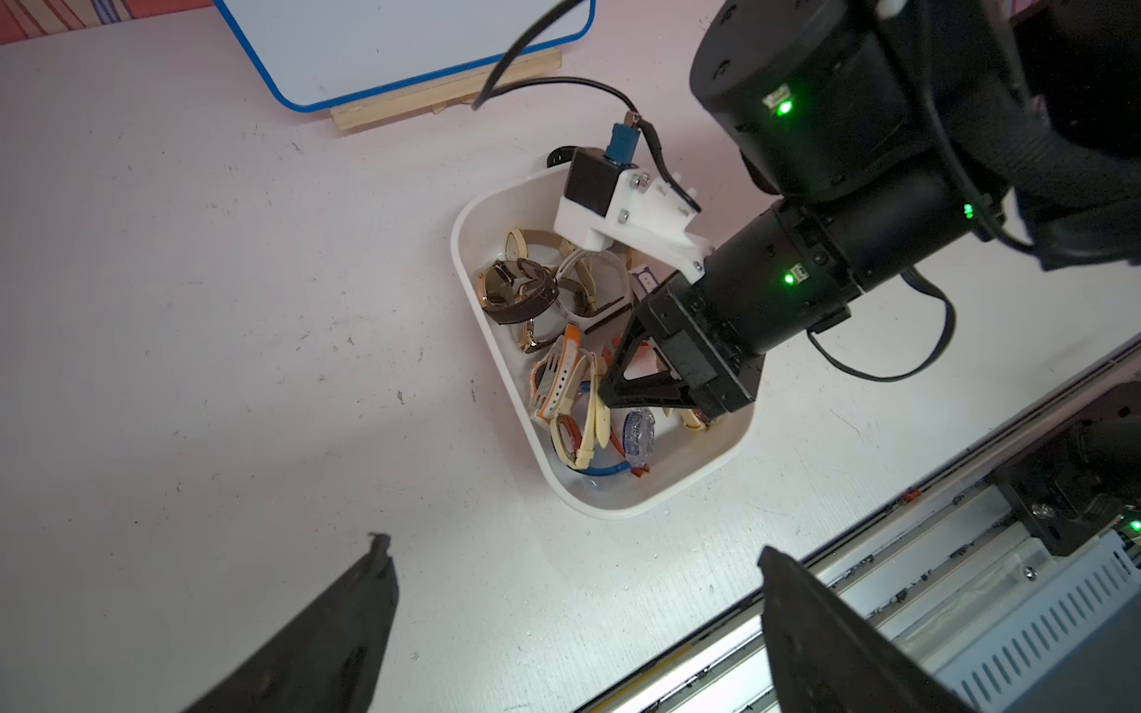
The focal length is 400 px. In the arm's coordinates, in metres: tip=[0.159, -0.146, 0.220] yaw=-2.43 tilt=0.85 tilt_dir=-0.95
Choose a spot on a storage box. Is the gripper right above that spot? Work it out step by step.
Storage box: at (616, 509)
Spot straight below the gripper: (541, 538)
Gap right in the picture ~ 0.043 m
Gap up in the picture ~ 0.017 m
Picture right, in the arm's axes = (cos(yaw), sin(yaw)) = (cos(-2.43), sin(-2.43)) = (-0.757, -0.653)
Picture up, in the arm's axes = (-sin(yaw), cos(yaw)) = (0.653, -0.757)
Move = gap right * picture right + gap up * picture up = 0.043 * (-0.757, -0.653) + 0.017 * (0.653, -0.757) = (-0.021, -0.041) m
New position = tip + move = (0.159, -0.146) + (-0.021, -0.041) = (0.138, -0.187) m
Length of the move = sqrt((-0.021)**2 + (-0.041)**2) = 0.046 m
Lined up (within 0.02 m)? 0.046 >= 0.02, so no
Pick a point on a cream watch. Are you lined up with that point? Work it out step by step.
Cream watch: at (598, 414)
Spot straight below the gripper: (541, 538)
Gap right in the picture ~ 0.036 m
Gap up in the picture ~ 0.075 m
Picture right, in the arm's axes = (cos(yaw), sin(yaw)) = (cos(-2.43), sin(-2.43)) = (-0.757, -0.653)
Picture up, in the arm's axes = (-sin(yaw), cos(yaw)) = (0.653, -0.757)
Move = gap right * picture right + gap up * picture up = 0.036 * (-0.757, -0.653) + 0.075 * (0.653, -0.757) = (0.022, -0.080) m
New position = tip + move = (0.159, -0.146) + (0.022, -0.080) = (0.181, -0.226) m
Length of the move = sqrt(0.022**2 + (-0.080)**2) = 0.083 m
Lined up (within 0.02 m)? 0.083 >= 0.02, so no
